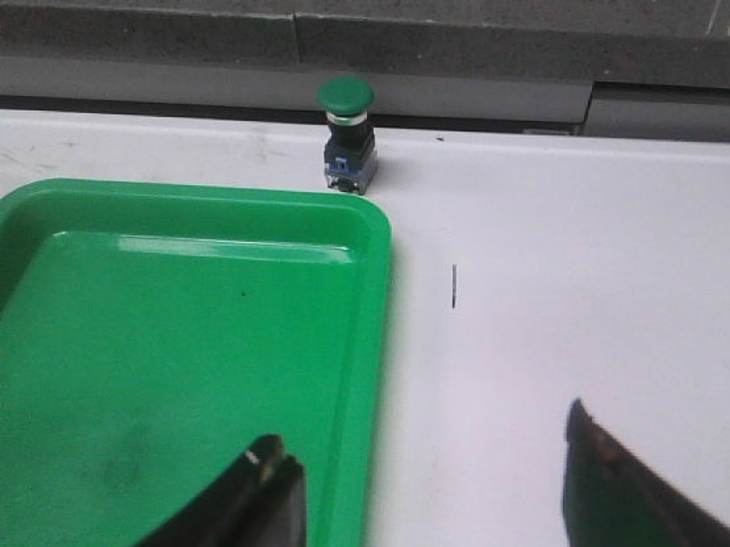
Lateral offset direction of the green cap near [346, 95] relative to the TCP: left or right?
left
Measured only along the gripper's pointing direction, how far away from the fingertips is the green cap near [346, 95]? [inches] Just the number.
14.2
